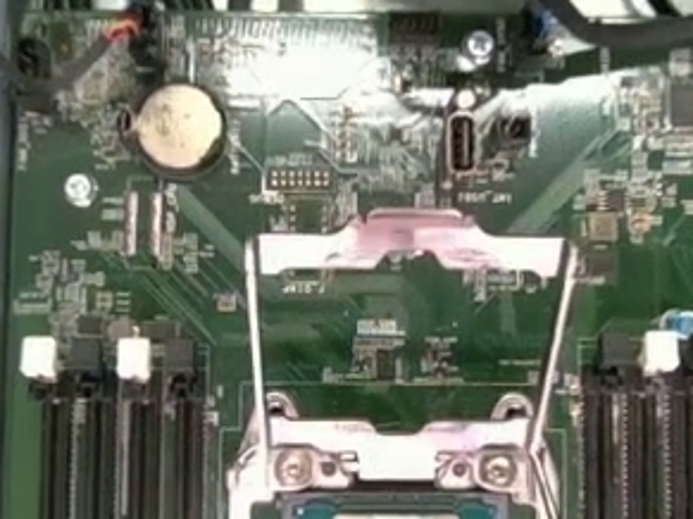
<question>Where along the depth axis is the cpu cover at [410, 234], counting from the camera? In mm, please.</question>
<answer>Approximately 220 mm</answer>
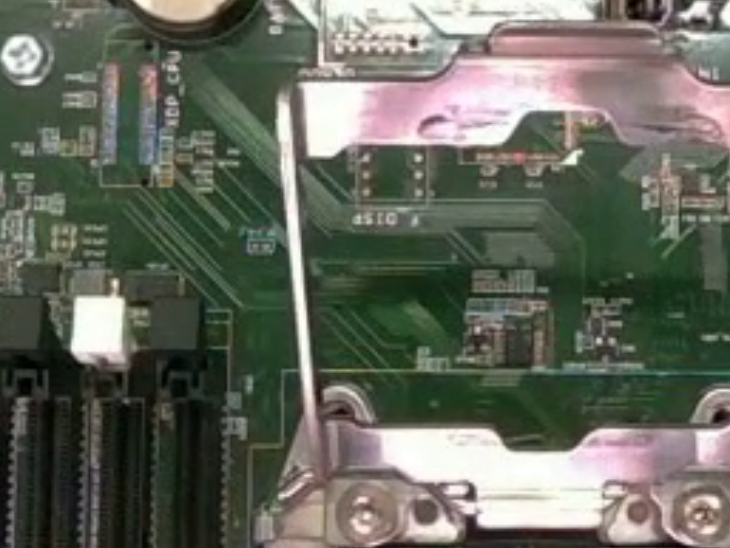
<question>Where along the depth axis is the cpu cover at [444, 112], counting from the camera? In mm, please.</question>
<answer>Approximately 161 mm</answer>
